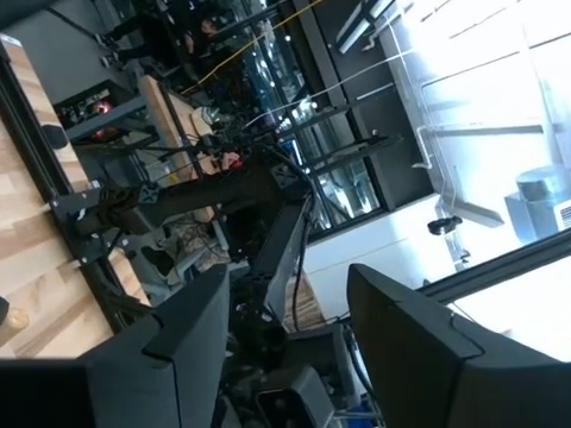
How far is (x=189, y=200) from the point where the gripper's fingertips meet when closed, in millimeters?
641

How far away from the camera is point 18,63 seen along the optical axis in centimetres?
82.4

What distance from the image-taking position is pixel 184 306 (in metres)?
0.078

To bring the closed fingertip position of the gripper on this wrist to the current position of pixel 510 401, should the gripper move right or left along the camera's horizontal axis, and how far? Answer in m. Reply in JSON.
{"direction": "right", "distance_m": 0.026}

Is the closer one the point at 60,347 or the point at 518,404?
the point at 518,404

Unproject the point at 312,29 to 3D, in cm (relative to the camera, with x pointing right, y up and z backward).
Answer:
(30.4, 216.7, -455.3)

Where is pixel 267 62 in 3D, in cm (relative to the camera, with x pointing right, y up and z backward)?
(-22.1, 174.7, -444.4)

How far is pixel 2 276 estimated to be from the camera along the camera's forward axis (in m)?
0.560

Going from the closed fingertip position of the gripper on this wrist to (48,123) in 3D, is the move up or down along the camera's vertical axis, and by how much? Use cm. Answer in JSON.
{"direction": "up", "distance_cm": 23.6}

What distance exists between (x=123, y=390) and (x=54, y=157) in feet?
3.072

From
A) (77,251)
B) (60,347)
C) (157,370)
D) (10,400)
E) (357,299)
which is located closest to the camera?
(10,400)

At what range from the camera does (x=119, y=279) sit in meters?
0.887

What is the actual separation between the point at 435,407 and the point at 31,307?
0.702m

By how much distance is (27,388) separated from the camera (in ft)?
0.109

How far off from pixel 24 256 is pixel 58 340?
15.8 cm

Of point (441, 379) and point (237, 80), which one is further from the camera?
point (237, 80)

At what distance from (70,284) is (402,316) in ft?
2.655

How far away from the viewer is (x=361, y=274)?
3.90 inches

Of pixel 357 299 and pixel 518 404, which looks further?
pixel 357 299

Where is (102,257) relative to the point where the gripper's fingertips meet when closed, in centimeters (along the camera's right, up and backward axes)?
(-40.5, -7.6, -71.0)

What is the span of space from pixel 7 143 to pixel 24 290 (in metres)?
0.303

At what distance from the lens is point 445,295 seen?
72.5cm

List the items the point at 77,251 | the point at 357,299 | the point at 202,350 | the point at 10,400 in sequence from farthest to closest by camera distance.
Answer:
the point at 77,251, the point at 357,299, the point at 202,350, the point at 10,400

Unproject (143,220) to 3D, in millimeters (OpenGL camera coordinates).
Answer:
(-290, -13, -764)

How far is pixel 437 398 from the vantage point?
0.065 meters

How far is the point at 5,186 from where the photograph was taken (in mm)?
648

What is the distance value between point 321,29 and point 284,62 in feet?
2.012
